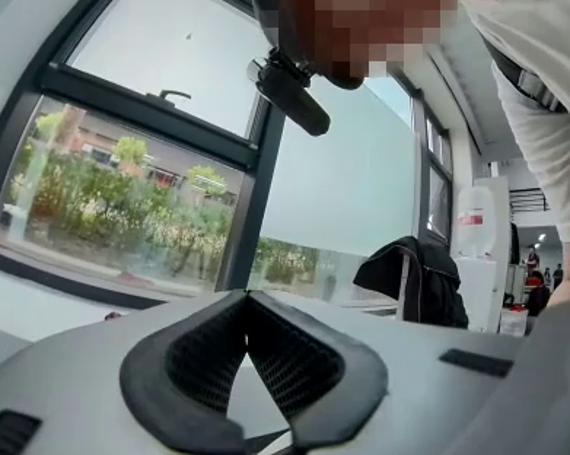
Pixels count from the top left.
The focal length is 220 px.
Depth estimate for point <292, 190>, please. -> 1040 millimetres
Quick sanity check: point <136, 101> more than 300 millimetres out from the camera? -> yes
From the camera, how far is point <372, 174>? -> 1461 millimetres
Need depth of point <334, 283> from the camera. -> 1292 millimetres
